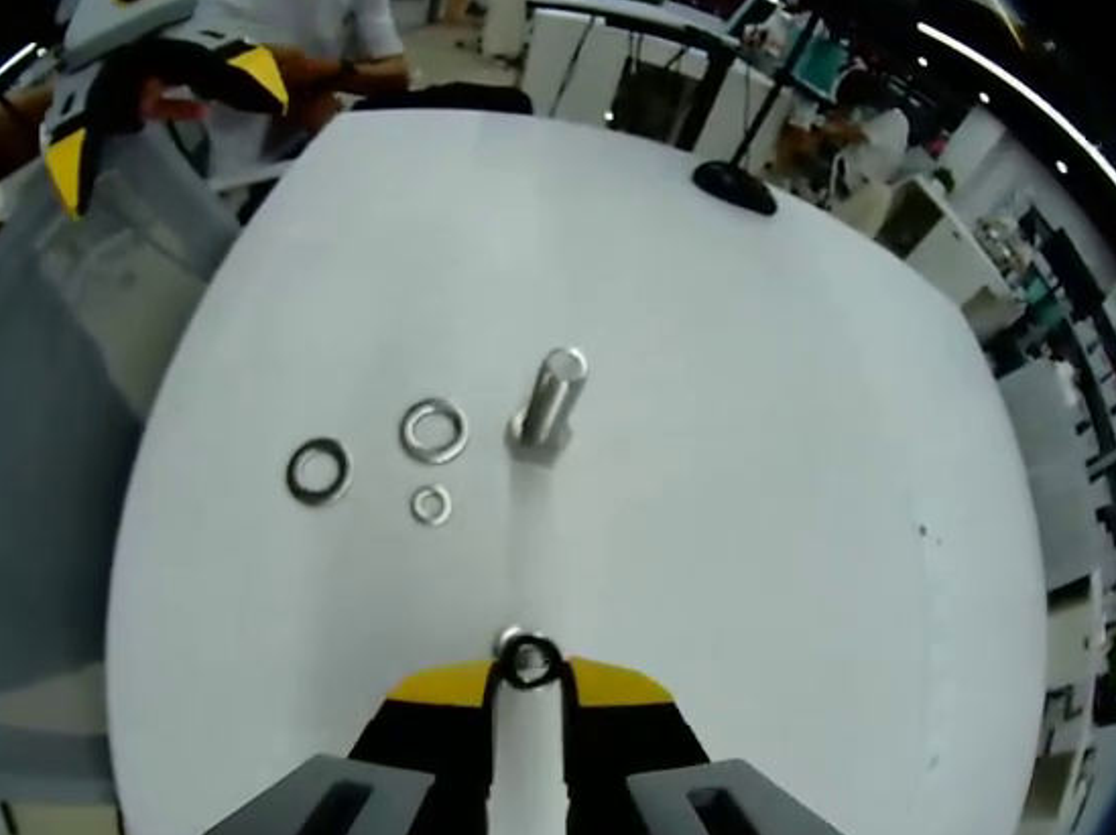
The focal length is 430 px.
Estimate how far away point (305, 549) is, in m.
0.19
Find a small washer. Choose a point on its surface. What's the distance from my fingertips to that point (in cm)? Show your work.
Where the fingertips would meet: pixel (529, 669), depth ≈ 12.5 cm
Small washer: pixel (425, 454), depth ≈ 21.0 cm
Forward = object depth - fingertip depth = 21.0 - 12.5 = 8.5 cm
Right of the fingertips ≈ -4.9 cm
Down from the fingertips ≈ -7.1 cm
Straight-line distance = √(forward² + right² + down²) = √(8.5² + (-4.9)² + (-7.1)²) = 12.1 cm
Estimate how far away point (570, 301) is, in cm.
26.1
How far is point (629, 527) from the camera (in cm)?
21.1
